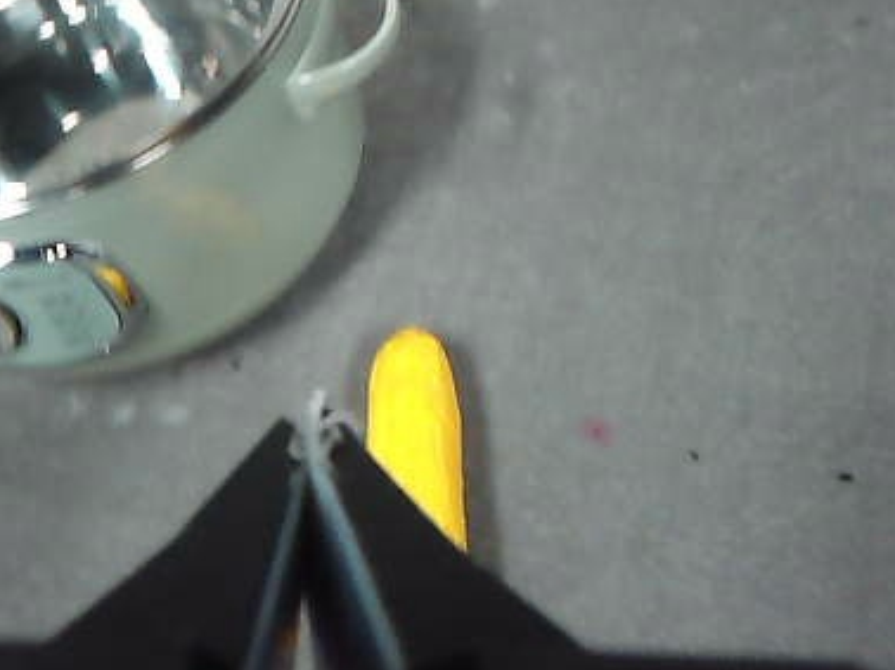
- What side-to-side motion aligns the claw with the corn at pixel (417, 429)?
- right 3.7 cm
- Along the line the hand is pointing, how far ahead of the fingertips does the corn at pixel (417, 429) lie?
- 25.0 cm
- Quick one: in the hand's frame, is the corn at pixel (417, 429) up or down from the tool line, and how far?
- down 14.5 cm
